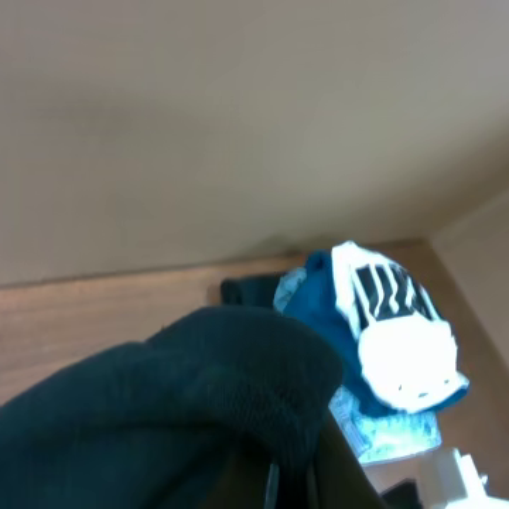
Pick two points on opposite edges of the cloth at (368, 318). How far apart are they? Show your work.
Physical size ≈ 26.0 cm
Endpoints: (317, 254), (439, 409)
Size in the image = √((439 − 317)² + (409 − 254)²) = 197 px
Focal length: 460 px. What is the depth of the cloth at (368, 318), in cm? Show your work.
Distance = focal length × physical size ÷ size in the image = 460 × 26.0 ÷ 197 = 60.7 cm
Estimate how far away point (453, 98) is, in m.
0.52
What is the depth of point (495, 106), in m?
0.57
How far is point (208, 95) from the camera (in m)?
0.37
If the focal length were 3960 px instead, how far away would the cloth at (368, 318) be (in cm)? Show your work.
Distance = focal length × physical size ÷ size in the image = 3960 × 26.0 ÷ 197 = 522.6 cm
